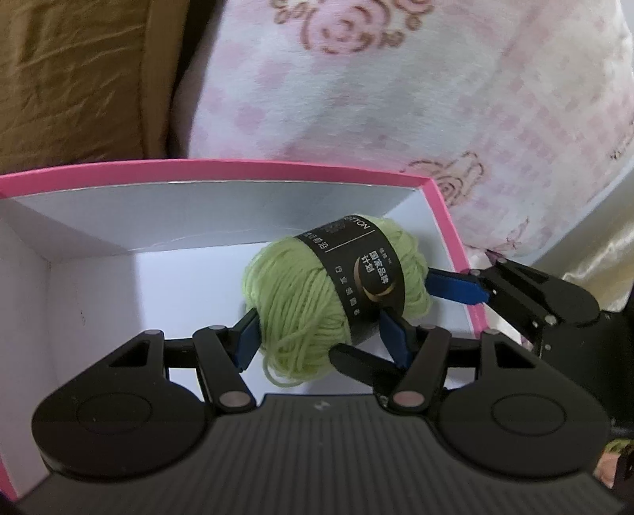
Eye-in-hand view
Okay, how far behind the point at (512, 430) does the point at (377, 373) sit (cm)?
roughly 6.3 centimetres
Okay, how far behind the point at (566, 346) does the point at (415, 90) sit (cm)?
roughly 5.5 centimetres
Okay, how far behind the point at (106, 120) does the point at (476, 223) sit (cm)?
roughly 21.5 centimetres
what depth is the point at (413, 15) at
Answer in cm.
roughly 10.4 centimetres
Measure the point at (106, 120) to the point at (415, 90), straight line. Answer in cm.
roughly 17.6 centimetres
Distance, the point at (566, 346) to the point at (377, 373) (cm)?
roughly 8.9 centimetres
